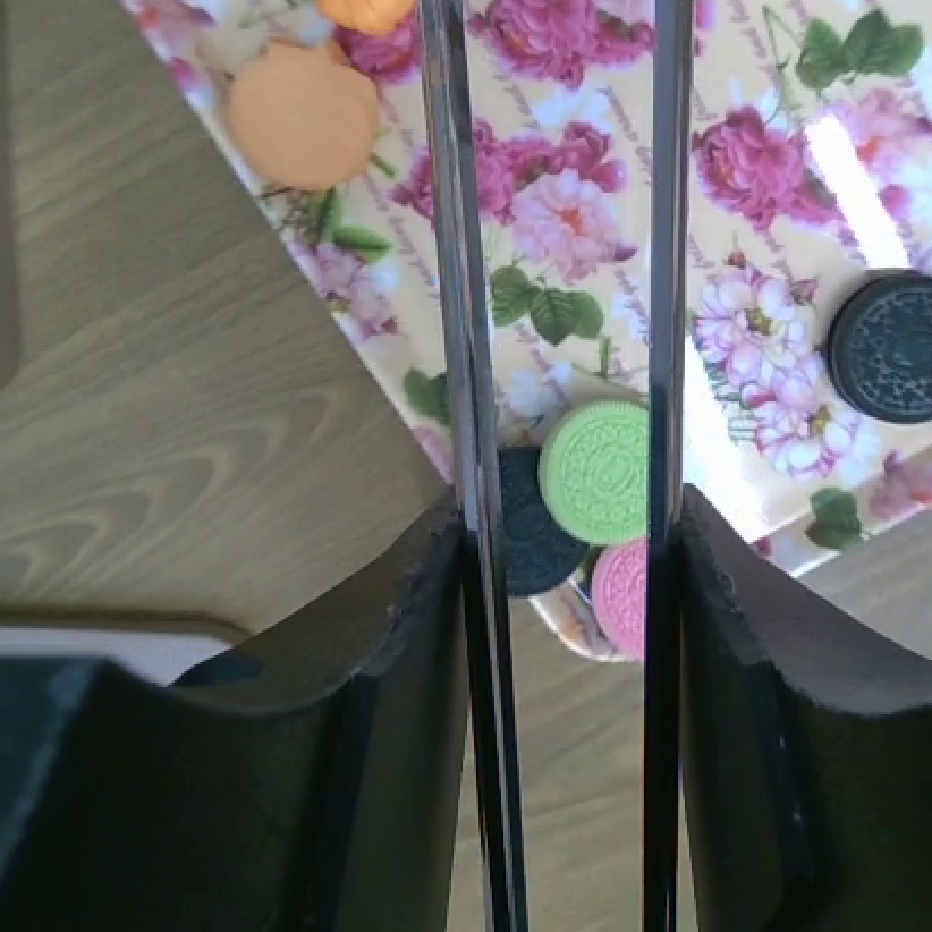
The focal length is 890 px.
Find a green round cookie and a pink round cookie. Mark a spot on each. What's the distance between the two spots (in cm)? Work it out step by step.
Green round cookie: at (592, 454), depth ≈ 26.8 cm
Pink round cookie: at (617, 579), depth ≈ 28.4 cm
Gap in the image plane ≈ 4.2 cm
Depth gap = 28.4 - 26.8 = 1.6 cm
Distance = √(gap in the image plane² + depth gap²) = √(4.2² + 1.6²) = 4.5 cm
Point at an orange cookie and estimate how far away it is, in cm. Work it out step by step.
Position in the image: (300, 114)
Edges: (230, 102), (374, 131)
Apparent size = √((374 - 230)² + (131 - 102)²) = 147 px
Real size ≈ 4.1 cm
Distance = focal length × real size / apparent size = 890 × 4.1 / 147 = 24.8 cm
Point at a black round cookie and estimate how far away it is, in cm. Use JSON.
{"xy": [905, 341], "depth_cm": 26.3}
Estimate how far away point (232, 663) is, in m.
0.078
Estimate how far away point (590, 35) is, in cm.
25.4
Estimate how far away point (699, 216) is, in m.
0.266
